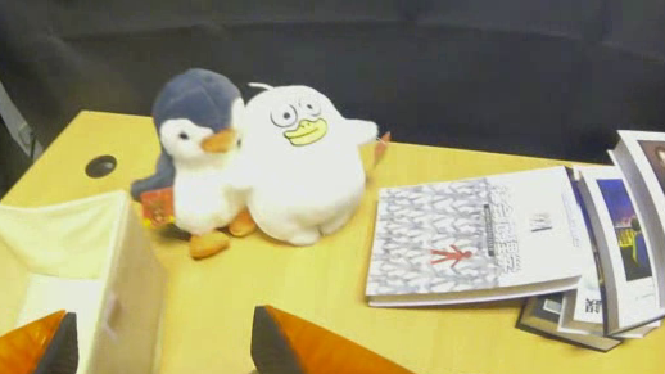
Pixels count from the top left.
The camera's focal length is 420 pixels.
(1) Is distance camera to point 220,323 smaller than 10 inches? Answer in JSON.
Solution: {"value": false}
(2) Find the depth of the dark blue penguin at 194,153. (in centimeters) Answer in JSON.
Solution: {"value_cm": 40}
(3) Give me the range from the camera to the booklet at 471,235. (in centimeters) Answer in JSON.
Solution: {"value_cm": 45}
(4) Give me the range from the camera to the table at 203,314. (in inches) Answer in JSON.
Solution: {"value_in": 17}
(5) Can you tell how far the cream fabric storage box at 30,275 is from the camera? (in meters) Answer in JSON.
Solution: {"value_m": 0.42}
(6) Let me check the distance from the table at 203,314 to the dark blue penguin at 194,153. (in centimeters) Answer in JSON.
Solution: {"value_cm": 20}
